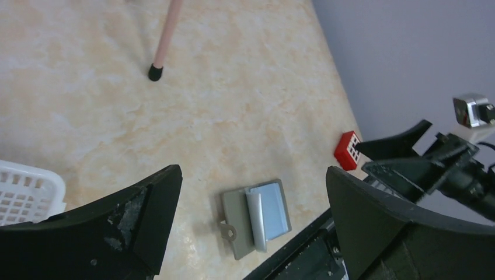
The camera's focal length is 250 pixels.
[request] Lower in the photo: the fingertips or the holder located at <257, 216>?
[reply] the holder located at <257, 216>
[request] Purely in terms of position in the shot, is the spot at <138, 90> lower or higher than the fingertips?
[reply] higher
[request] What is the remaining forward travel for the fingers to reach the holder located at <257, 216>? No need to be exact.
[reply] 9 cm
